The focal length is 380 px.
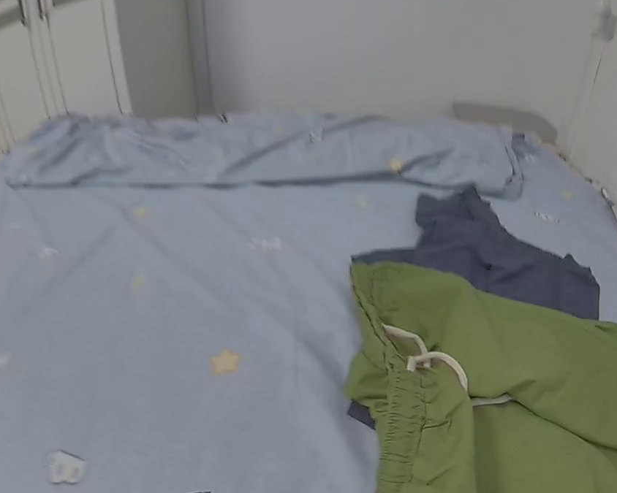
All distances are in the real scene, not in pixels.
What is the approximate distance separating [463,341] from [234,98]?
1.754 metres

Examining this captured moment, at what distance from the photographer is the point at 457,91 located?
60.76 inches

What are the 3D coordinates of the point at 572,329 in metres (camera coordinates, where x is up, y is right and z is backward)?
(-0.078, 0.270, -0.323)

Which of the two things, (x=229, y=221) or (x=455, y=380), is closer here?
(x=455, y=380)

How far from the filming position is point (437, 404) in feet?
0.884

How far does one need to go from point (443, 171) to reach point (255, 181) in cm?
39.0

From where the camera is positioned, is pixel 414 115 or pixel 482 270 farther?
pixel 414 115

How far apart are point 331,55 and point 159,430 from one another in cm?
164.1

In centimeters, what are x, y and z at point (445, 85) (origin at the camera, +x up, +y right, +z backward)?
(71.4, 56.5, -154.4)

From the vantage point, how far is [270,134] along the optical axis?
35.94 inches

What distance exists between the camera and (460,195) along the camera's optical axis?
0.707m

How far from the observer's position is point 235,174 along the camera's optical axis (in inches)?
31.89

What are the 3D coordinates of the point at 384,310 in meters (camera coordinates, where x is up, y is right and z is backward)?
(-0.071, 0.084, -0.415)

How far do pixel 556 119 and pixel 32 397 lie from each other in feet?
6.234

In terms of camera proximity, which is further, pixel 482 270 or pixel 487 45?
pixel 487 45

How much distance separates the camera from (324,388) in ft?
1.190

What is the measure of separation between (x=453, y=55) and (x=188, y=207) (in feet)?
4.363

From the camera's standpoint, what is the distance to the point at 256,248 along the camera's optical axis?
58.9cm

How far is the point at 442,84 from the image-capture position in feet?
5.067

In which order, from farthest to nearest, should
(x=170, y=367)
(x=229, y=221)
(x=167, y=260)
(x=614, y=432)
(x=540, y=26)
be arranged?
(x=540, y=26), (x=229, y=221), (x=167, y=260), (x=170, y=367), (x=614, y=432)

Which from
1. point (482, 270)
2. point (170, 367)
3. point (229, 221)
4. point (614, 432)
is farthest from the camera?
point (229, 221)

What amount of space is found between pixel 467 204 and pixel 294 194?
12.89 inches

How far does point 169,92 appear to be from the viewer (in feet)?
5.314
